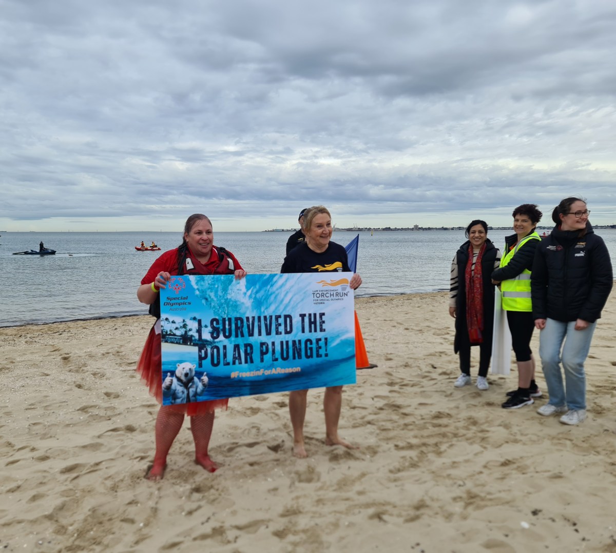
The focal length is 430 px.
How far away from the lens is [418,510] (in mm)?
2986

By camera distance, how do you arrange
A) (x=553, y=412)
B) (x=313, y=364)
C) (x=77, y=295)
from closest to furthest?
(x=313, y=364), (x=553, y=412), (x=77, y=295)

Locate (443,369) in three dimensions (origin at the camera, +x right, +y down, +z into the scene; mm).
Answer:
(2015, 1375, 6449)

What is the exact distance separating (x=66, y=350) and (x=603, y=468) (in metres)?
8.42

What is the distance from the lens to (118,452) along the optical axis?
3947mm

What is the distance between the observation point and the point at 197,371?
3.36 m

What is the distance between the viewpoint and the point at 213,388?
3.40 meters

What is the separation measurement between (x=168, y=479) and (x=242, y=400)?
1871 mm

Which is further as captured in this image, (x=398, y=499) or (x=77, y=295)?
(x=77, y=295)

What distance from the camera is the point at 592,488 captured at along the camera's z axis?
10.4 feet

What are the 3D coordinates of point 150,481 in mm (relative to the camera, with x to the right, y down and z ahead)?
(-1238, 1613, 3418)

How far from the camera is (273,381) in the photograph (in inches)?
141

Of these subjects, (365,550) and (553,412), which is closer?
(365,550)

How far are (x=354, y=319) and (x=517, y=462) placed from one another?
69.7 inches

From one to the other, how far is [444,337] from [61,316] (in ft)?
41.4

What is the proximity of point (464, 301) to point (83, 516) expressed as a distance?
452 cm

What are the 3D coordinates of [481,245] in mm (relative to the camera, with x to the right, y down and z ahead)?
(2178, -383, 5445)

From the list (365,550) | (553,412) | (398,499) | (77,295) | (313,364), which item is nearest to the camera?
(365,550)

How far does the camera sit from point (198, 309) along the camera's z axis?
3.37 meters

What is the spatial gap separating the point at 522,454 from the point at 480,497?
2.85 ft

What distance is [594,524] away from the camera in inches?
109

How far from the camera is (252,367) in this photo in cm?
351
